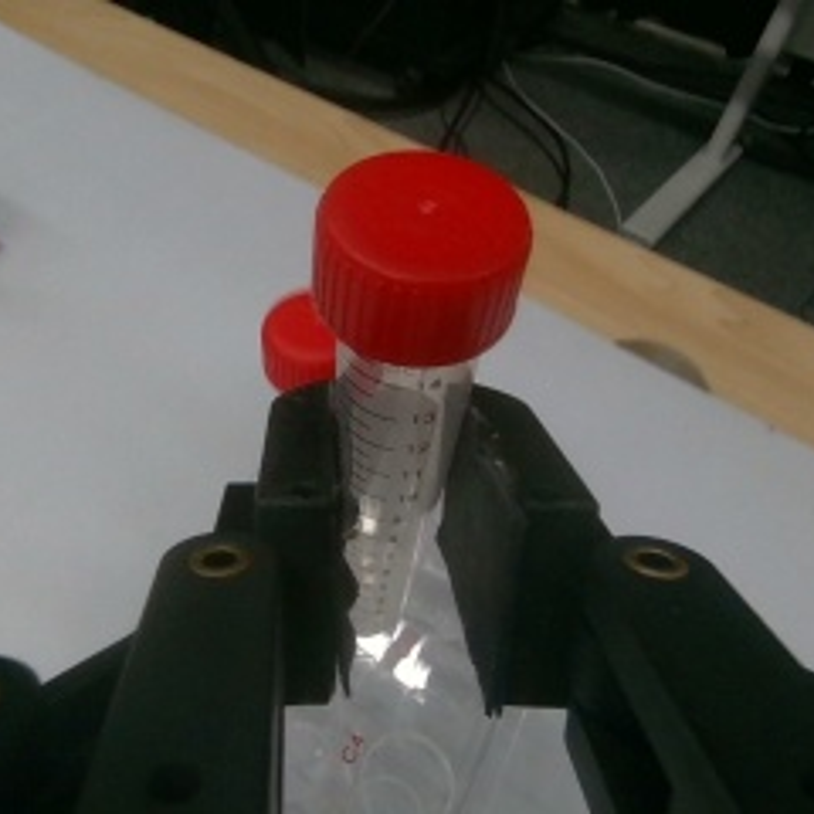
From the camera, how far is the red cap at pixel <425, 228>? I need it in cm. A rough figure will do. Write numbers in words.
Six centimetres.

Tell me if the red cap at pixel <425, 228> is wider than 3.5 centimetres. Reply YES or NO.
NO.

